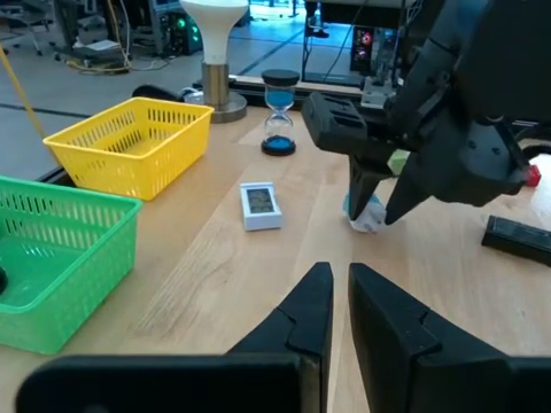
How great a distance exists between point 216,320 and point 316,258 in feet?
0.327

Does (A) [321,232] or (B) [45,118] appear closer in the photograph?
(A) [321,232]

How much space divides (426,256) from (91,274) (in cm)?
26.0

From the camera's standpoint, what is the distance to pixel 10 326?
21.6cm

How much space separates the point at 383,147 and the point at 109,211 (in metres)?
0.210

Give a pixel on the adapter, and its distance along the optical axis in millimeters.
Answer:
(365, 218), 334 millimeters

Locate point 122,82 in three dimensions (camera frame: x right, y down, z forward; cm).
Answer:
(-138.3, -112.9, 348.5)

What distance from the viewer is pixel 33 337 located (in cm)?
22.3

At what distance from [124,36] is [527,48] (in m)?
4.271

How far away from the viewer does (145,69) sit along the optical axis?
12.455 ft

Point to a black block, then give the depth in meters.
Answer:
(521,239), 0.310 meters

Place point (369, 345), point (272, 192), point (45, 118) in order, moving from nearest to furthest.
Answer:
point (369, 345) → point (272, 192) → point (45, 118)

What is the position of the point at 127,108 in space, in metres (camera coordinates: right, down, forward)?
(-0.180, -0.120, 0.471)

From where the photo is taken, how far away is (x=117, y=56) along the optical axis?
3.632 m

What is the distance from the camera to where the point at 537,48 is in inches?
5.93

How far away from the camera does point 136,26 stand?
12.634 ft

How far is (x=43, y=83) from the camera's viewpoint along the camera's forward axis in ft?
11.112

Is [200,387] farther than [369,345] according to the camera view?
No

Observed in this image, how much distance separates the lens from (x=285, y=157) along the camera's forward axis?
18.73 inches

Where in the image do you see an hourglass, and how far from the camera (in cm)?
(278, 113), 47.3 cm
